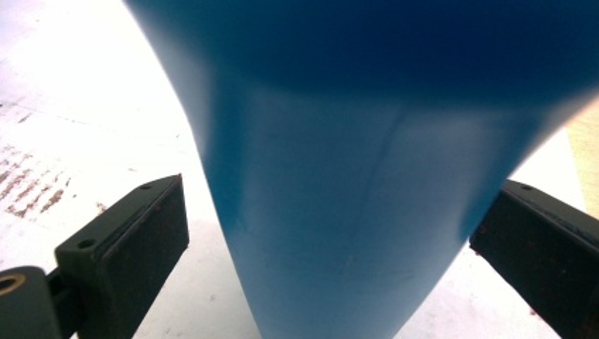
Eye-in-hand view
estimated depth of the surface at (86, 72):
27.5 centimetres
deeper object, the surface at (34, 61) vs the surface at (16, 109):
the surface at (34, 61)
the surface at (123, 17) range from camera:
34.1 centimetres
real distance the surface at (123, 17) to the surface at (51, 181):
23.0 centimetres
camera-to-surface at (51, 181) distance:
19.9 centimetres
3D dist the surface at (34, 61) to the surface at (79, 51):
3.8 centimetres
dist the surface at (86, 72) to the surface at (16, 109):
6.1 centimetres
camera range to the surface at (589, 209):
19.9 centimetres
